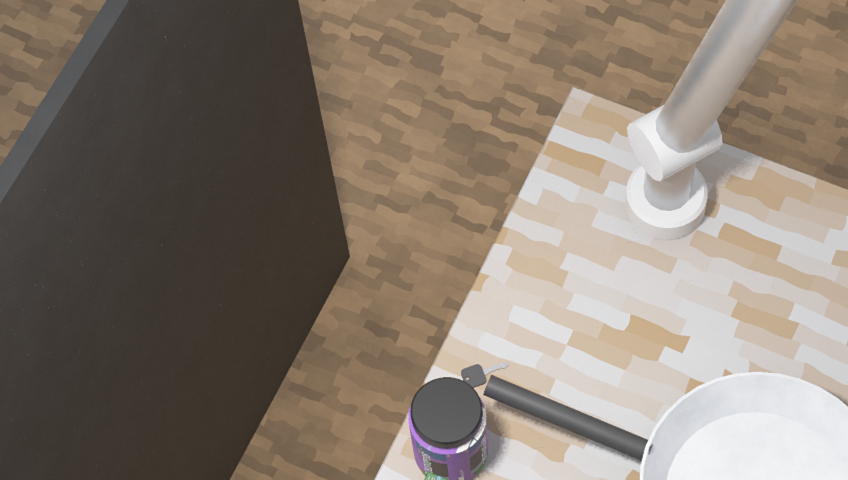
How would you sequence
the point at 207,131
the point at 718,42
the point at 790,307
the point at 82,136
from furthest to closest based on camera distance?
1. the point at 207,131
2. the point at 790,307
3. the point at 82,136
4. the point at 718,42

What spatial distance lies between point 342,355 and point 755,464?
3.297 ft

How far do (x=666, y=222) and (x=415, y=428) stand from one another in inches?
14.51

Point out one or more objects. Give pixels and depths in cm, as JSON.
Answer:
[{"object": "jar", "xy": [448, 429], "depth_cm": 177.6}]

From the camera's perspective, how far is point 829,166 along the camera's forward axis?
2855mm

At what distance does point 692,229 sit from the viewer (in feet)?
6.482

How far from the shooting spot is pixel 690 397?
6.087 ft

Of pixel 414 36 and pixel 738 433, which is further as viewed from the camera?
pixel 414 36

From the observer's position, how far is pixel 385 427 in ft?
8.874

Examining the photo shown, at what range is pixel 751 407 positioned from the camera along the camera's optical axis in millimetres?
1882

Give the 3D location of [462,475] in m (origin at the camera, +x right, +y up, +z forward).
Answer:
(0.038, -0.232, 1.847)

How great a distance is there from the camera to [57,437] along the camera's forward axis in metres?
2.023

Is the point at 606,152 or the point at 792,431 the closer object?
the point at 792,431

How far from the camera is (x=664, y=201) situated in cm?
193.9

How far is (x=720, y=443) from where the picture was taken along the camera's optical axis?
1.873 metres

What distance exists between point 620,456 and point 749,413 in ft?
0.452

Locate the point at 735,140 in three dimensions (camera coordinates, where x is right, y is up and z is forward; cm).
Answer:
(47.9, 15.3, 288.3)

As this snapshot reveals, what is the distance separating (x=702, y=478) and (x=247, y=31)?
707mm
